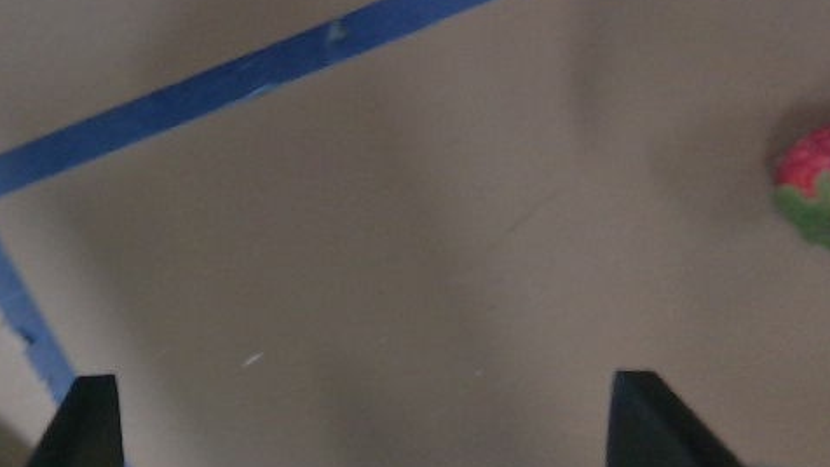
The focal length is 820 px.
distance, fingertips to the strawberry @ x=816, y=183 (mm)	116
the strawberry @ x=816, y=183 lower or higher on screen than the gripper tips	higher
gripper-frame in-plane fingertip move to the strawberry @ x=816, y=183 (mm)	105 right, 35 up
